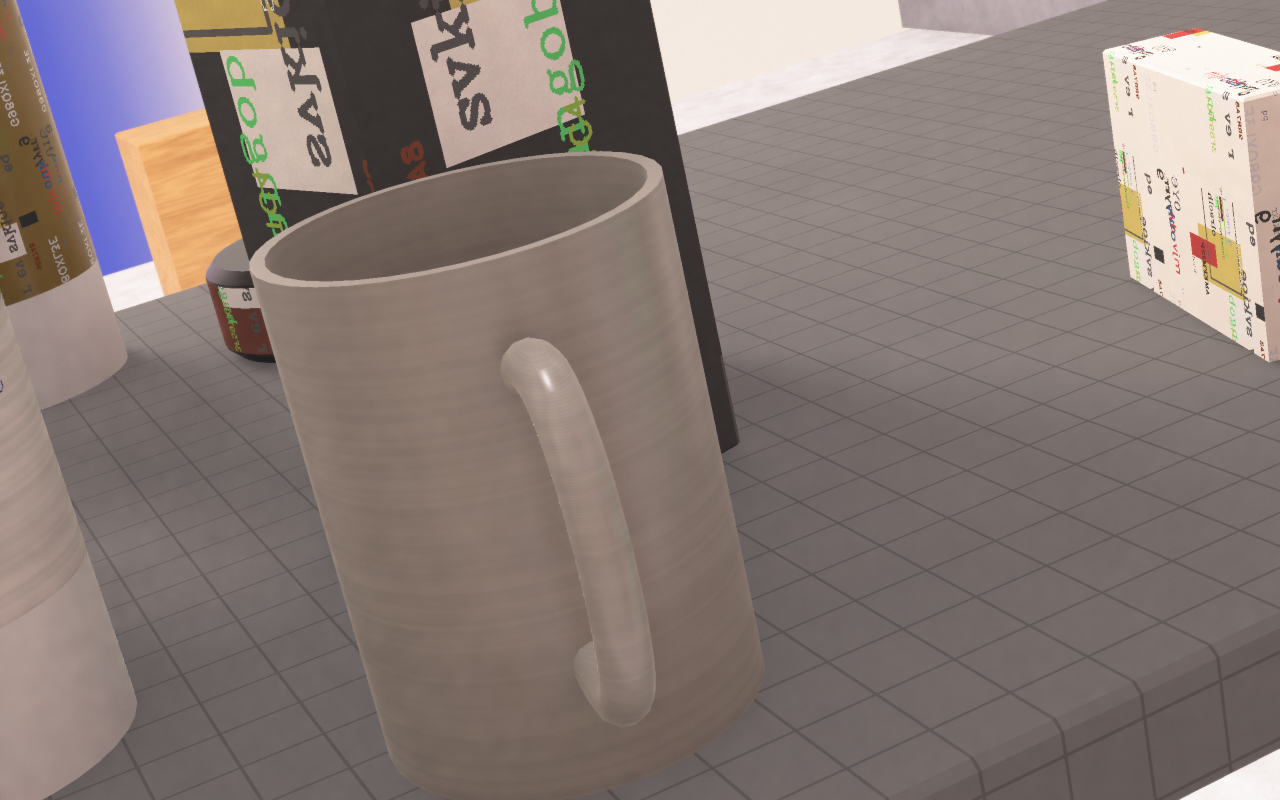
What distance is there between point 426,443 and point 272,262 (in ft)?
0.189

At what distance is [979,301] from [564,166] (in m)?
0.226

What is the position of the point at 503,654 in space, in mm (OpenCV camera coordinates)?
(-26, 48, 358)

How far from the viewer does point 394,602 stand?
0.363 m

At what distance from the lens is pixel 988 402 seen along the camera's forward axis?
512 mm

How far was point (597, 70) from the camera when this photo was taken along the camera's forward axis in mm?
471

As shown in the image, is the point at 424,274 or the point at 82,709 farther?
the point at 82,709

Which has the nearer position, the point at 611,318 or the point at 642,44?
the point at 611,318

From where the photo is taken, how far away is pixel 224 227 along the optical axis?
11.792 feet

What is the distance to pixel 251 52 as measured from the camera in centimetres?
44.7

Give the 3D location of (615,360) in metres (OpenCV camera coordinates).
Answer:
(-0.004, -0.007, 0.348)

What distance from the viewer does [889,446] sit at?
0.498m

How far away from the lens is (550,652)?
1.173ft

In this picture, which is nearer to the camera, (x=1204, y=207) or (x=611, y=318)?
(x=611, y=318)

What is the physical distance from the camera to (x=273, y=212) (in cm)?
46.8

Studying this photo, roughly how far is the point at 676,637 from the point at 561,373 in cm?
7.2

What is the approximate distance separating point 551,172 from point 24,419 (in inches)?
4.92
